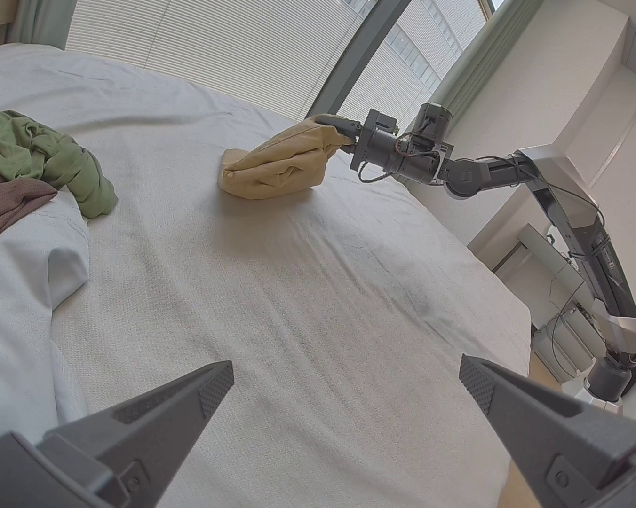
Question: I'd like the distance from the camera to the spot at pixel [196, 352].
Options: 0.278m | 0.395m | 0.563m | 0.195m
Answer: 0.195m

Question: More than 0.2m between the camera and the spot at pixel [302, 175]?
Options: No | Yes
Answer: Yes

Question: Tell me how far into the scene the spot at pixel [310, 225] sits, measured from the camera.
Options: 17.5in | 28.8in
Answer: 17.5in

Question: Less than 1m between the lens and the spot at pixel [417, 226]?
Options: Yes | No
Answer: Yes

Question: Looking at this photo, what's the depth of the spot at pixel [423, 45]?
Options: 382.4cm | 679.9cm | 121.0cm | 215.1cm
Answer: 121.0cm

